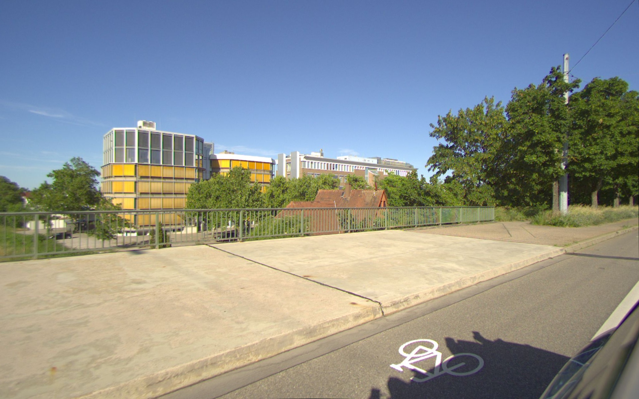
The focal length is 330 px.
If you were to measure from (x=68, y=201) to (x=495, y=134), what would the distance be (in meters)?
86.5

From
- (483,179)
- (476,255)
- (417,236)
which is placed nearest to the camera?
(476,255)

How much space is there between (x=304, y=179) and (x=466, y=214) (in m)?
52.2

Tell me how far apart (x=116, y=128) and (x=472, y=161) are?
2842 inches

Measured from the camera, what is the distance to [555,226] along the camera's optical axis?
17604 millimetres

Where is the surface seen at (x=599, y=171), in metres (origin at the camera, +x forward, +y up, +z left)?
(26.62, 1.86, -22.93)

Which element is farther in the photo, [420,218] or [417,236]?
[420,218]

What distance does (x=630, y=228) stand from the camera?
61.0 ft

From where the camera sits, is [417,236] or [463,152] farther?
[463,152]

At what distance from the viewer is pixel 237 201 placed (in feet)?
185

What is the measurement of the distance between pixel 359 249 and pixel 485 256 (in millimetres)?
3057

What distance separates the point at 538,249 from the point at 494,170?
2231 cm

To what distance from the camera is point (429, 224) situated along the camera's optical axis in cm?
1661

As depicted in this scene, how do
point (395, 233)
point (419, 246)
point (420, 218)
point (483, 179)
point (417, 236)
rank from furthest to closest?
point (483, 179)
point (420, 218)
point (395, 233)
point (417, 236)
point (419, 246)

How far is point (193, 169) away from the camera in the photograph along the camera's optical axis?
79342 millimetres

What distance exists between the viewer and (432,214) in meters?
16.5

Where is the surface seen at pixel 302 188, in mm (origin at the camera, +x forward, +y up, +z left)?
(66883, 1526, 2623)

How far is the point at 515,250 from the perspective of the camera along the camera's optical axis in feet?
29.5

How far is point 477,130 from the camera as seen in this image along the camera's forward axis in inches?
1199

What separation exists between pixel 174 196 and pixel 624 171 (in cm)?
7602

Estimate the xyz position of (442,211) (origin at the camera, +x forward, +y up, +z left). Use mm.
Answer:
(17169, -779, -6615)

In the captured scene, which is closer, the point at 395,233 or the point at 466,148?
the point at 395,233

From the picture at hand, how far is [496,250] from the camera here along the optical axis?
29.3 ft
